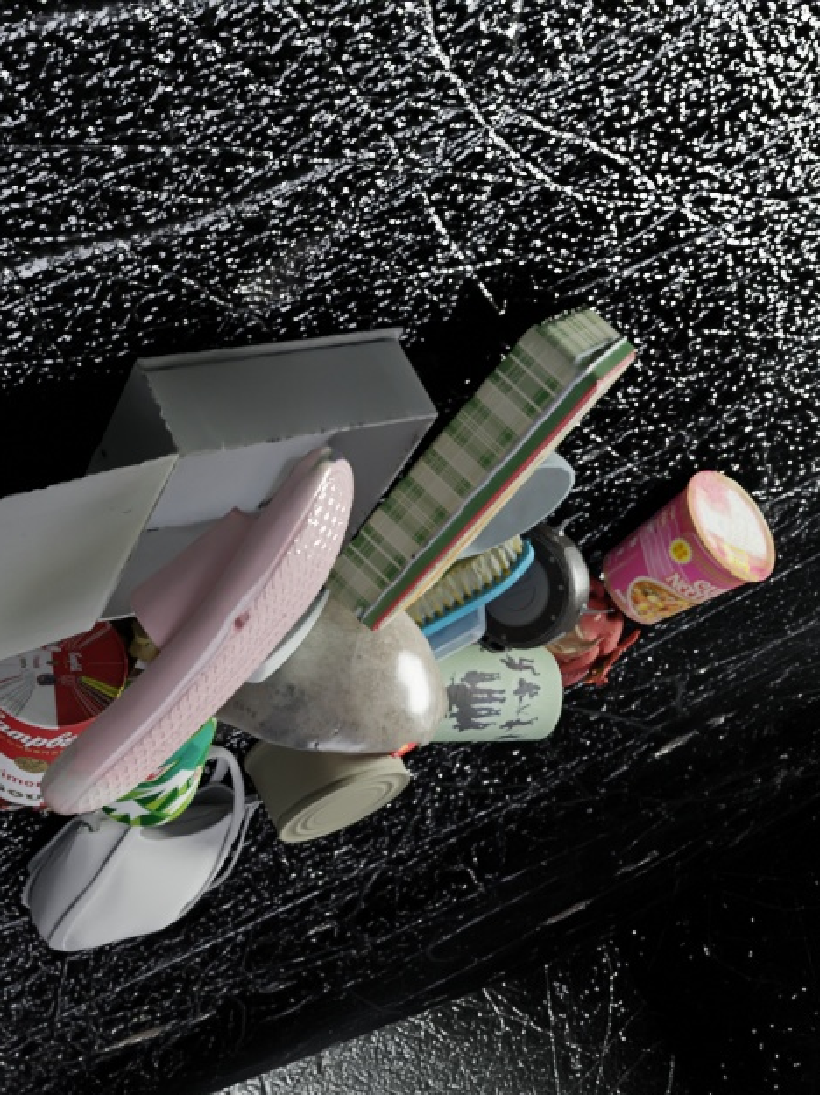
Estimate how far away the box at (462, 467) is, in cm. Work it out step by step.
Edge pixels: (604, 319), (349, 609)
Physical span parallel to the image plane ≈ 22.2 cm
Span in pixels = √((604 − 349)² + (609 − 319)²) = 386 px
Focal length ≈ 1610 px
Depth = focal length × physical span / span in pixels = 1610 × 22.2 / 386 = 92.6 cm
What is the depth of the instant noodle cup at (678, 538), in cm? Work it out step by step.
Edge pixels: (600, 579), (763, 514)
Physical span parallel to the image plane ≈ 13.9 cm
Span in pixels = √((763 − 600)² + (579 − 514)²) = 175 px
Depth = focal length × physical span / span in pixels = 1610 × 13.9 / 175 = 127.9 cm
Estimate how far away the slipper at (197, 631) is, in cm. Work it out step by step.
Edge pixels: (355, 478), (43, 790)
Physical span parallel to the image plane ≈ 21.1 cm
Span in pixels = √((355 − 43)² + (790 − 478)²) = 441 px
Depth = focal length × physical span / span in pixels = 1610 × 21.1 / 441 = 77.0 cm
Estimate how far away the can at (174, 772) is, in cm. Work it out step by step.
Edge pixels: (107, 816), (217, 721)
Physical span parallel to the image plane ≈ 10.1 cm
Span in pixels = √((217 − 107)² + (816 − 721)²) = 145 px
Depth = focal length × physical span / span in pixels = 1610 × 10.1 / 145 = 112.1 cm
